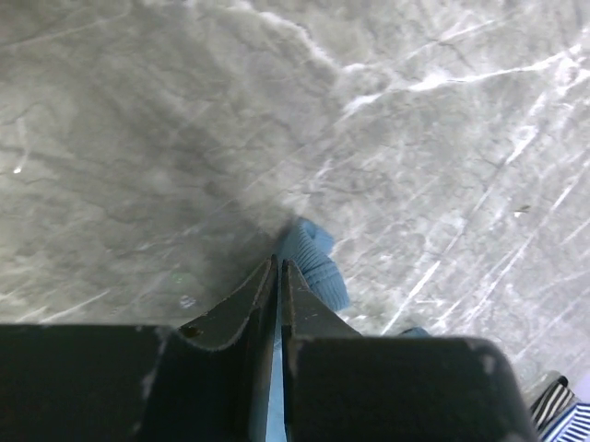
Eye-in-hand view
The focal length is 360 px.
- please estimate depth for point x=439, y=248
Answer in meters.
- 0.244 m
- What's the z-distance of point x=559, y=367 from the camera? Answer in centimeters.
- 54.2 cm
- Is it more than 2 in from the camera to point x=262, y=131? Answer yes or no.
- yes
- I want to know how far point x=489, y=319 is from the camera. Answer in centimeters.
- 33.9 cm
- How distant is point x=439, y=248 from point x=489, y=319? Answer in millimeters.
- 149 mm
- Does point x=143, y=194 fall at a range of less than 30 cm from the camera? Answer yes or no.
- yes
